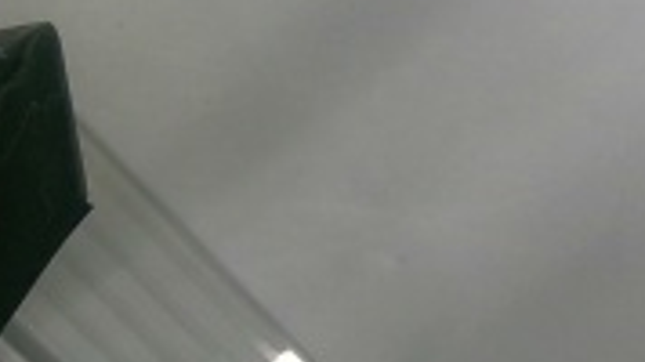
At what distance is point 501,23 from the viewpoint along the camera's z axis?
7.11 inches

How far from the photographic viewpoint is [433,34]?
7.19 inches

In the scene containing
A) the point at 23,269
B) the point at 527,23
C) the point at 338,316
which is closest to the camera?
the point at 23,269

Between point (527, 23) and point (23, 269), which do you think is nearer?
point (23, 269)

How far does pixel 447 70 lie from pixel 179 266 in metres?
0.082

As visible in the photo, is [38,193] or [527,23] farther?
[527,23]

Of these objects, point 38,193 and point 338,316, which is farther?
point 338,316

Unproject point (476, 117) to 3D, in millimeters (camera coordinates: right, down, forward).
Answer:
(38, -15, 188)

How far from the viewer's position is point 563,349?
20.5cm

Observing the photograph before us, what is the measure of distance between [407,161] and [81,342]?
0.094m

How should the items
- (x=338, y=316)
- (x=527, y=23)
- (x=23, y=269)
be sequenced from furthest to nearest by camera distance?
(x=338, y=316)
(x=527, y=23)
(x=23, y=269)

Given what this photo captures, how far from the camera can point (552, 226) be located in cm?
19.5

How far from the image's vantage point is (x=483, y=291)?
20.1 cm

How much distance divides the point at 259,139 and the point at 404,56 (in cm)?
4.0

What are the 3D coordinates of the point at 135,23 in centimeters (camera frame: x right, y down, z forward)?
(-4.2, -3.7, 18.6)

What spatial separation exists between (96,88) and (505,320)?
0.381ft

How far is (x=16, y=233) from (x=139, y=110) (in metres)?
0.114

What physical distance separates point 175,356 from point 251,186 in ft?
0.162

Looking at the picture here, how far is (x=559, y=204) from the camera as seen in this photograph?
19.3 cm

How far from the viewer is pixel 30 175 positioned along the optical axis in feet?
0.275

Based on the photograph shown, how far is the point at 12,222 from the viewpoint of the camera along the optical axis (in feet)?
0.266

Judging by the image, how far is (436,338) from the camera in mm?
206

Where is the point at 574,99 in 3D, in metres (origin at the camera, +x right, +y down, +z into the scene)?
(0.062, -0.020, 0.185)
